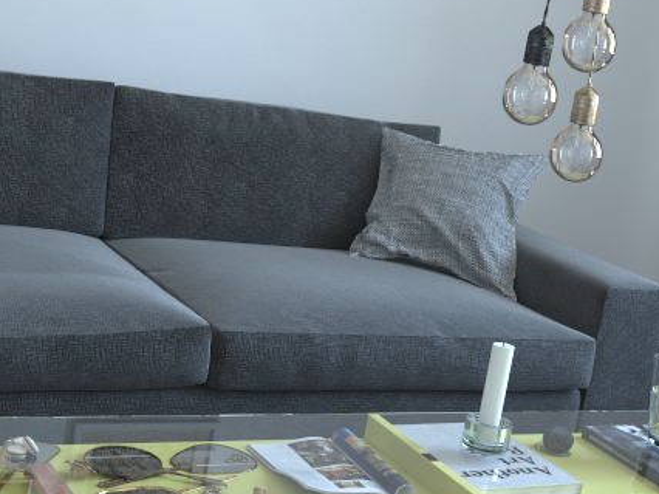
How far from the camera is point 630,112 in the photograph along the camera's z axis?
14.8 ft

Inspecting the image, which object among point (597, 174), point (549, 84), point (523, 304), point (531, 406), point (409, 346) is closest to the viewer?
point (549, 84)

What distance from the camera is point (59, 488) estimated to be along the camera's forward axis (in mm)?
11265

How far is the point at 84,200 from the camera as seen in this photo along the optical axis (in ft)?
10.9

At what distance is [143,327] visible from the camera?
2661 millimetres

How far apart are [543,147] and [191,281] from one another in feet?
5.74

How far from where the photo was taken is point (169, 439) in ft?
39.8

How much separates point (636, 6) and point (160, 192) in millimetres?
1886

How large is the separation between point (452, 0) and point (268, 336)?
171 centimetres

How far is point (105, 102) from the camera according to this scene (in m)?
3.34

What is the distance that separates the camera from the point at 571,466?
11116 millimetres

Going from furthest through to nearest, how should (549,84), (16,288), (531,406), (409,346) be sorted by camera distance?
(531,406) > (409,346) > (16,288) > (549,84)

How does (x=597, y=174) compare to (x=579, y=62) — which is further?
(x=597, y=174)

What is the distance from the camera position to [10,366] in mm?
2534

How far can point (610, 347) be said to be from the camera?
126 inches

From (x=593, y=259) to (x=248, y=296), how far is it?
992 millimetres

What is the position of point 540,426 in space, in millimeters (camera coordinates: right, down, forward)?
(1846, 1564, 11929)

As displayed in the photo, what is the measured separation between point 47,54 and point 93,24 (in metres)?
0.15

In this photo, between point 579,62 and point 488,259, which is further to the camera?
point 488,259

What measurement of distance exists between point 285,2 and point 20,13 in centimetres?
74

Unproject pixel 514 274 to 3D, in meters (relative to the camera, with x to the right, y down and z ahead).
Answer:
(0.47, 0.07, 3.47)

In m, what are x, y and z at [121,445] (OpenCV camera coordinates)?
(-1.69, 1.61, 11.57)
